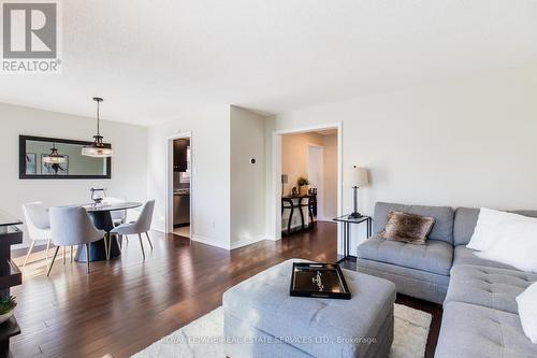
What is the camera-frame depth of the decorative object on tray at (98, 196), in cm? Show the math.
Opposite edges: (98, 187), (98, 204)
True size across the view ≈ 27.8 cm
Size in pixels = 204 - 187 = 17 px
Focal length ≈ 250 px
Depth = focal length · true size / size in pixels = 250 · 27.8 / 17 = 408.8 cm
